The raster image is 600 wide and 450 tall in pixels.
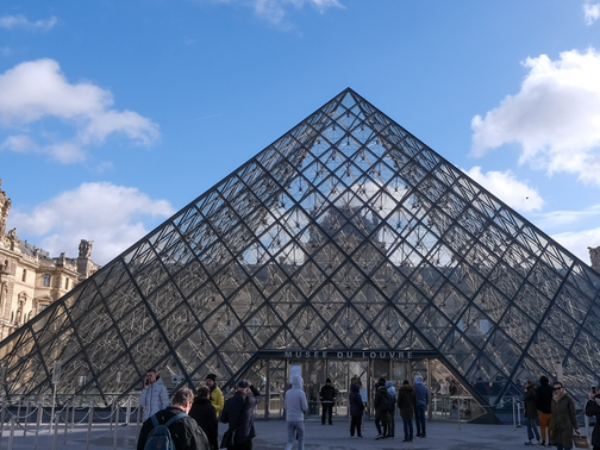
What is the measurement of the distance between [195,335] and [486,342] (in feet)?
24.6

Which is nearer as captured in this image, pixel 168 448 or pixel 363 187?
pixel 168 448

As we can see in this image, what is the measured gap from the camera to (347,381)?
64.6 ft

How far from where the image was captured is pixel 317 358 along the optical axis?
59.6 ft

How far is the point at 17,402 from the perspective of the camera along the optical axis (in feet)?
55.6

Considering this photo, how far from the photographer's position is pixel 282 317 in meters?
18.5

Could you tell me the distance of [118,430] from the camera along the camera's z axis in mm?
16002

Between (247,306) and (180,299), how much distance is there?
1843mm

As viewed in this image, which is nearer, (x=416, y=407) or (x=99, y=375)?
(x=416, y=407)

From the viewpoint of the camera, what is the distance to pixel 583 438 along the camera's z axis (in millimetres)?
11898

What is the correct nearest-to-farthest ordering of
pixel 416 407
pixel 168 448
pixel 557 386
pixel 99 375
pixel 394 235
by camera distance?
pixel 168 448 → pixel 557 386 → pixel 416 407 → pixel 99 375 → pixel 394 235

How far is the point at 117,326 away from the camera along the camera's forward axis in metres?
18.5

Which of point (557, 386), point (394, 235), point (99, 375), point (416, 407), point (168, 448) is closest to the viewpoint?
point (168, 448)

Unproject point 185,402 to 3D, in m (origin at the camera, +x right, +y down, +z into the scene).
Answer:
(-0.94, 1.43, 5.66)

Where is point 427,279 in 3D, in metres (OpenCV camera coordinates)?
(3.48, 1.46, 19.51)

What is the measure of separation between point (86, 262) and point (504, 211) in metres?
61.1

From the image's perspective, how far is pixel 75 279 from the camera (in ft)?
231

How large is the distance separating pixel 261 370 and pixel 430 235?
644 cm

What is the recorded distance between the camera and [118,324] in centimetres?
1854

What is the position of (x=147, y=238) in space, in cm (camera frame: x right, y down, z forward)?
(-471, 40, 2097)

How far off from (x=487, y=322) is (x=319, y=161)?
7650mm

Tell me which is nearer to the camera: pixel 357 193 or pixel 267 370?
pixel 267 370

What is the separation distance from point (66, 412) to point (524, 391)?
35.9ft
